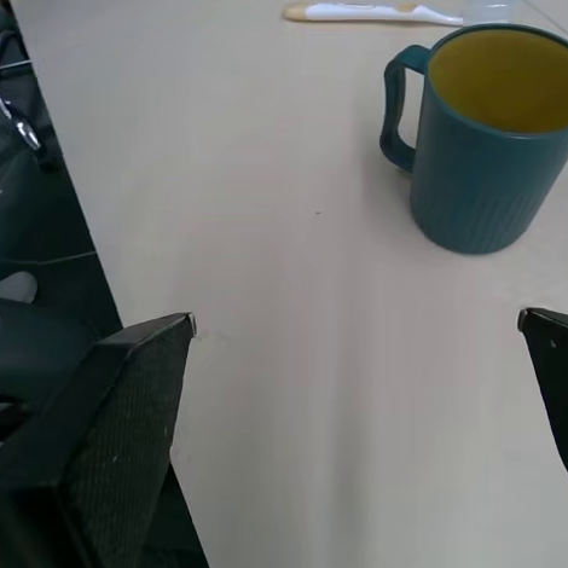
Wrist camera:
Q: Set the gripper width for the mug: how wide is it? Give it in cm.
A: 10.3 cm, roughly.
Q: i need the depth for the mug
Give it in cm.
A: Depth: 20.1 cm.
